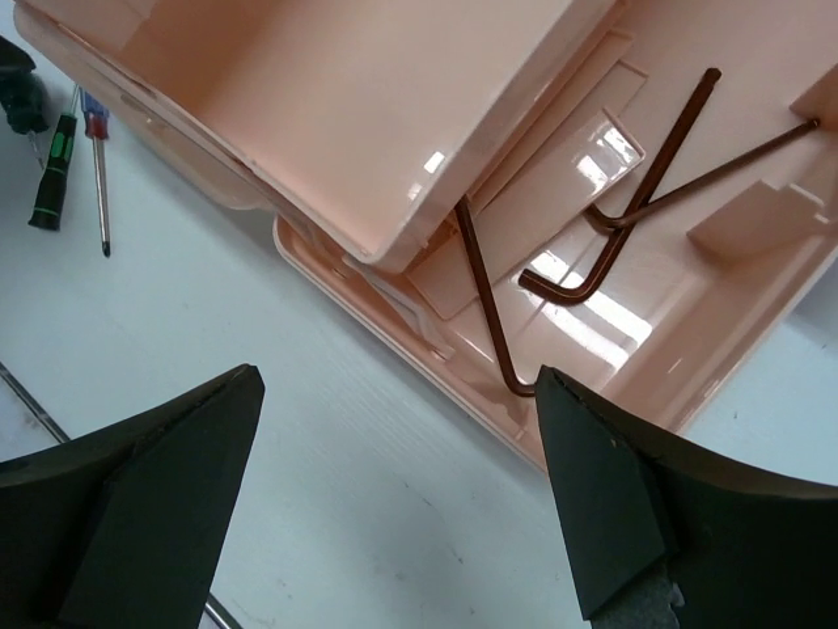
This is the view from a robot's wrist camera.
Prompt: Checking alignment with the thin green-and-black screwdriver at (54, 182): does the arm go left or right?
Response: left

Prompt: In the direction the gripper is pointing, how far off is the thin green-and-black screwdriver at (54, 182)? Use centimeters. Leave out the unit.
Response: 26.3

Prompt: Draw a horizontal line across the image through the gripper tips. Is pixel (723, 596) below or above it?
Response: below

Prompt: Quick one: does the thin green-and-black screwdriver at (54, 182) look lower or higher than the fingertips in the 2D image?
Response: higher

